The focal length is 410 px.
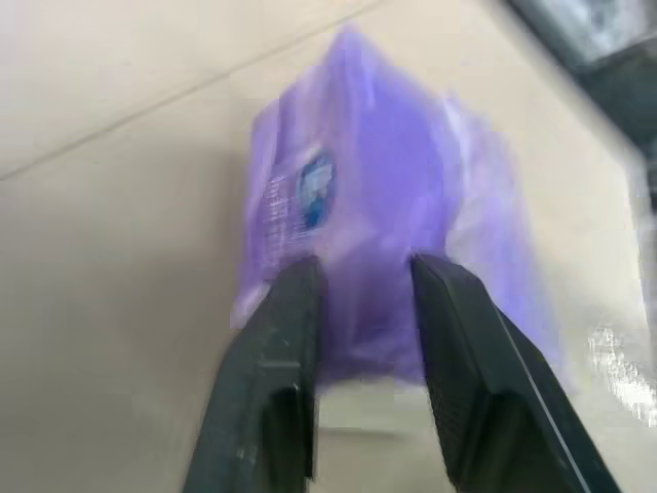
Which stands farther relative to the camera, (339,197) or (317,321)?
(339,197)

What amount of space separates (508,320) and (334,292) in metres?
0.037

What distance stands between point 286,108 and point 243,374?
0.104 metres

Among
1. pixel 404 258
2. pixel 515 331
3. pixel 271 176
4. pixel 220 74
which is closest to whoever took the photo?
pixel 515 331

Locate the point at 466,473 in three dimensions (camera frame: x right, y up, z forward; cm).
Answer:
(2.3, -3.8, 6.7)

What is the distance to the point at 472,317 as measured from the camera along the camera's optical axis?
6.8 cm

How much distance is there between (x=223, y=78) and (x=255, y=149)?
0.227ft

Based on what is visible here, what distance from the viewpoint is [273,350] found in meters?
0.065

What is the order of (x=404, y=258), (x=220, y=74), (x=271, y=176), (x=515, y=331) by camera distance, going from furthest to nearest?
1. (x=220, y=74)
2. (x=271, y=176)
3. (x=404, y=258)
4. (x=515, y=331)

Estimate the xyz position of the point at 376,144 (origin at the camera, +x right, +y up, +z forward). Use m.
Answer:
(0.013, 0.027, 0.106)

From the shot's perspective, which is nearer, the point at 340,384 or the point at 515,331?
the point at 515,331

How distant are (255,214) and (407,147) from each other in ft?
0.180

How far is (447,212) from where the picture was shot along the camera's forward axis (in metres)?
0.110

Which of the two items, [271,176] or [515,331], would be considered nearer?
[515,331]

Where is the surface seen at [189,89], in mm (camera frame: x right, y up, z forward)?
(-63, 72, 182)

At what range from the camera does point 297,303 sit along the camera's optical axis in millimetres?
73

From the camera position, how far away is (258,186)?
0.140m

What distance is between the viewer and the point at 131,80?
0.558 ft

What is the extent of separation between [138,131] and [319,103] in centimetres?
8.6

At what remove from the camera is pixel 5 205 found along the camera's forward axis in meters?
0.126

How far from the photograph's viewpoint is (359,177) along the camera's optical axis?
0.102 m

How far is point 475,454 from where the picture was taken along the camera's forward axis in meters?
0.064

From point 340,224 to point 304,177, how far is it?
0.027m
